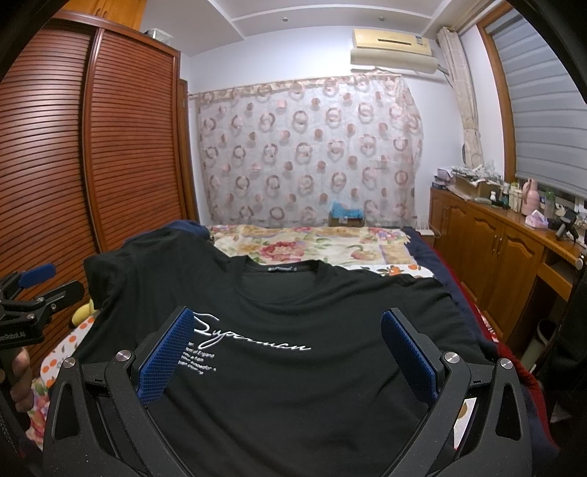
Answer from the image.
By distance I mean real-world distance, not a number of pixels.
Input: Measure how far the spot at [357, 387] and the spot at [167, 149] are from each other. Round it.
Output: 146 cm
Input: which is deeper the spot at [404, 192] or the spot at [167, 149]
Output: The spot at [404, 192]
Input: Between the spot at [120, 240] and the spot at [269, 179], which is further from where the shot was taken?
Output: The spot at [269, 179]
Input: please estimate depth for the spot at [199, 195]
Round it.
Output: 236 cm
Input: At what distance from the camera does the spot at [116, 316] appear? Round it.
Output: 27 cm
